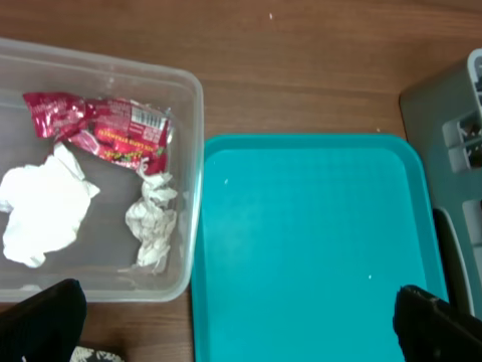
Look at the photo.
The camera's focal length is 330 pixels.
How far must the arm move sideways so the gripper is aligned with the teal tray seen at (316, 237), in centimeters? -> Just about 8.8 centimeters to the right.
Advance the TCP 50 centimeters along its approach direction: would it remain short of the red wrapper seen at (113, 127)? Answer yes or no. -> No.
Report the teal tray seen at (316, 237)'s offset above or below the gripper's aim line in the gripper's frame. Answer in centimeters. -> You'd move 15.3 centimeters down.
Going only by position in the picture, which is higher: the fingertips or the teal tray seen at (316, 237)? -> The teal tray seen at (316, 237) is higher in the picture.
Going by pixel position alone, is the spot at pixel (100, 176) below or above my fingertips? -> The spot at pixel (100, 176) appears above the fingertips in the camera image.
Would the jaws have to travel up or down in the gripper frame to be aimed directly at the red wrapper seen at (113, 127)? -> You'd move down.
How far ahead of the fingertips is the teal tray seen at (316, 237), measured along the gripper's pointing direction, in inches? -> Roughly 9.5 inches.
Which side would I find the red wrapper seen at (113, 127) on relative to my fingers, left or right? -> The red wrapper seen at (113, 127)? left.
